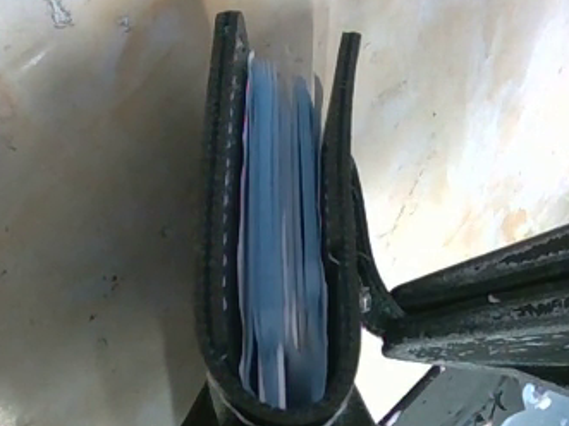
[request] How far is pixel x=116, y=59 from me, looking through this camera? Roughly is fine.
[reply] around 11 cm
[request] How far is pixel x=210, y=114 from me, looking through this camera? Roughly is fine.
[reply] around 10 cm
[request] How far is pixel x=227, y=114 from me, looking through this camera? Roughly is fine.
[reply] around 10 cm
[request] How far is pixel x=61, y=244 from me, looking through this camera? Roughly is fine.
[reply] around 12 cm
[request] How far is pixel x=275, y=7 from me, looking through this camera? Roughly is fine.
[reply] around 14 cm
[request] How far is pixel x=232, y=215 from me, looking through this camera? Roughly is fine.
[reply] around 9 cm
